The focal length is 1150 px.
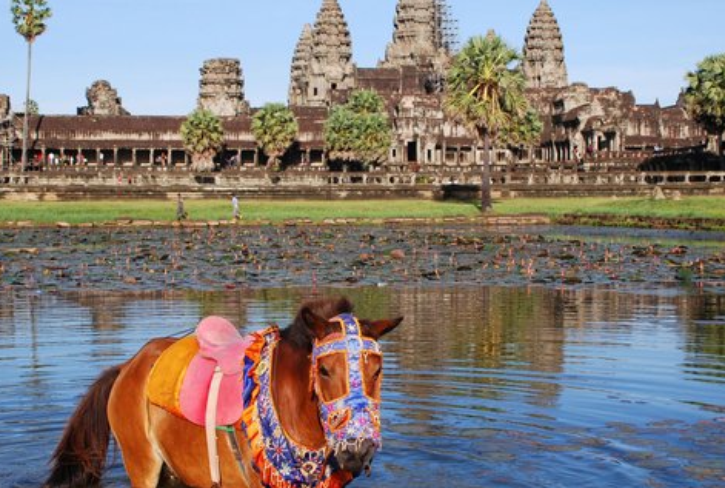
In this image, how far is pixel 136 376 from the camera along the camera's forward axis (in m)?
6.65

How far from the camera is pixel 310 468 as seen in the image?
5.52 metres

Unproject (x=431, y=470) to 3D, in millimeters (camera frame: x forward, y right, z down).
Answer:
(7778, 472, 1541)

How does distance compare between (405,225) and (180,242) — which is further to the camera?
(405,225)

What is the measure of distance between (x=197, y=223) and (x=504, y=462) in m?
37.4

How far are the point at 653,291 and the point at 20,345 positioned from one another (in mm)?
11542

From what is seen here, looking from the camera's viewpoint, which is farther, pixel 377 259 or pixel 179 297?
pixel 377 259

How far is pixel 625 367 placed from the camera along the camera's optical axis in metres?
11.9

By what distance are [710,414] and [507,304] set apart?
9.09 meters

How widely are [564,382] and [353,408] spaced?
20.8 ft

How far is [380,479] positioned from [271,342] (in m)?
2.07

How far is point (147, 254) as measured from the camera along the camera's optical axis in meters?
28.3

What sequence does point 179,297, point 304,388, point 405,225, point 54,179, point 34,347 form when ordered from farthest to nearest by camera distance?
point 54,179
point 405,225
point 179,297
point 34,347
point 304,388

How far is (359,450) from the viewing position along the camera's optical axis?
4.96m

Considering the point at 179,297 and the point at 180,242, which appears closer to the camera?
the point at 179,297

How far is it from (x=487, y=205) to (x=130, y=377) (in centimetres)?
5146

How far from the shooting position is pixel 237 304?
708 inches

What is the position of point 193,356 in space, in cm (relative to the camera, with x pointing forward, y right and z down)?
(635, -94, 62)

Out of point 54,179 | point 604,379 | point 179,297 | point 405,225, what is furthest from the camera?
point 54,179

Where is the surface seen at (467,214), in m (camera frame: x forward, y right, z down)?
(52.15, 4.76, -1.33)

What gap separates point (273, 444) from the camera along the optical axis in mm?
5583

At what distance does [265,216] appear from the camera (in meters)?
51.8

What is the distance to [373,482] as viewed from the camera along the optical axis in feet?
24.4
